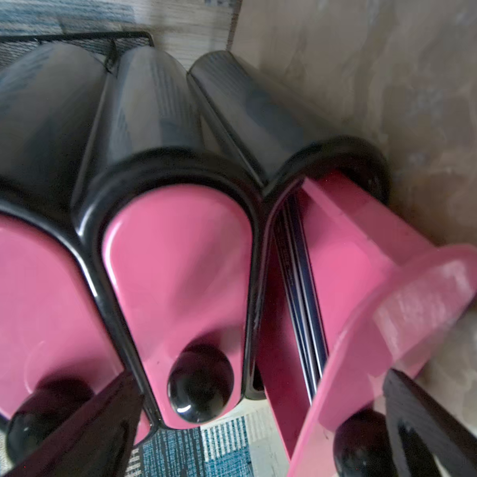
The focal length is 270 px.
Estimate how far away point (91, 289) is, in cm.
9.1
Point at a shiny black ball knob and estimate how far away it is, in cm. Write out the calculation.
Pixel: (200, 383)
Edge pixels: (167, 384), (233, 384)
Size in pixels = 233 - 167 = 66 px
Actual size ≈ 2.7 cm
Depth = focal length · actual size / size in pixels = 270 · 2.7 / 66 = 11.0 cm
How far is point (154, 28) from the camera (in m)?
0.321
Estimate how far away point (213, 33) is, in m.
0.337
